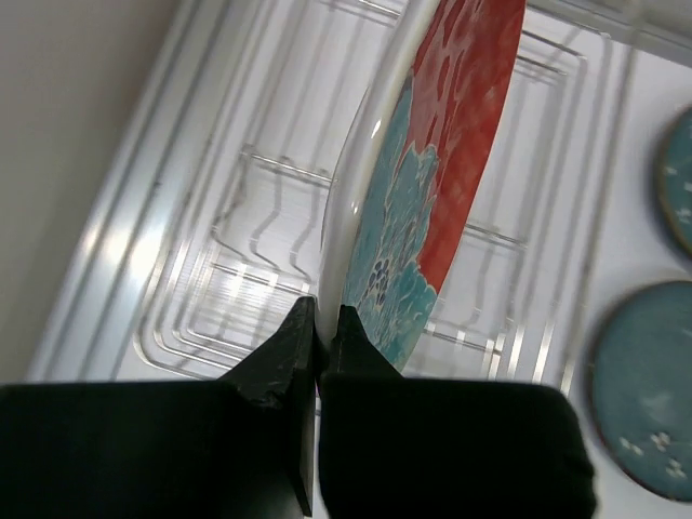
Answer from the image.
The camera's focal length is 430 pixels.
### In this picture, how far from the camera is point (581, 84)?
463 mm

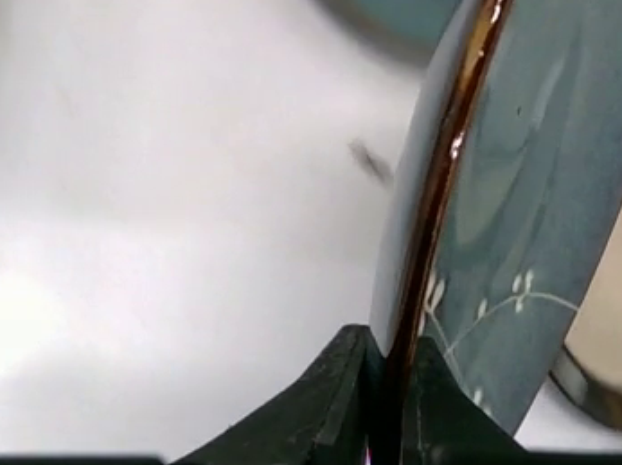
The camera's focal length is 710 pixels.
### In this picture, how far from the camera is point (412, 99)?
465 mm

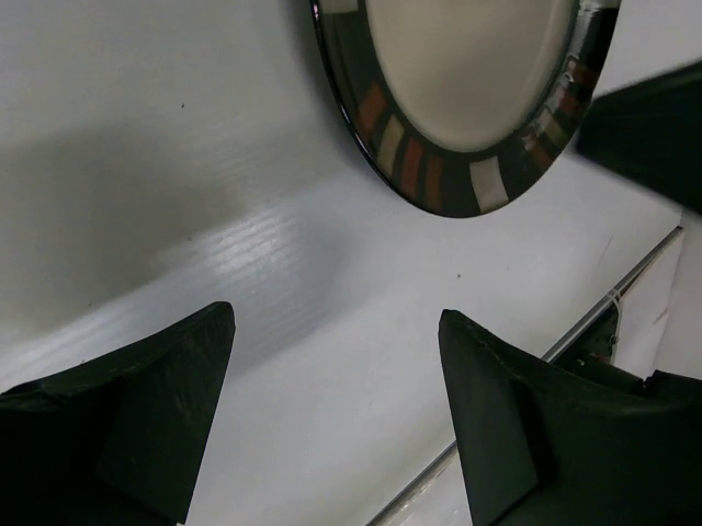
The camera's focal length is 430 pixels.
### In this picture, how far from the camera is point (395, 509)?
329 mm

